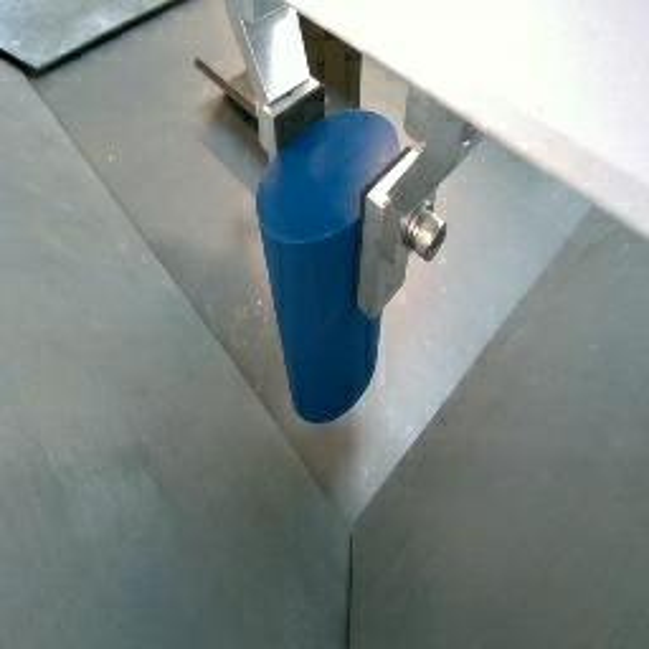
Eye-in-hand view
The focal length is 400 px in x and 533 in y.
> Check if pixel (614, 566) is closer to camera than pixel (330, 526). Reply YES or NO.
YES
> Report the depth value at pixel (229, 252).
Close to 316 mm.
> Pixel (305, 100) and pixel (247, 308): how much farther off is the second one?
Pixel (247, 308) is farther by 164 mm.
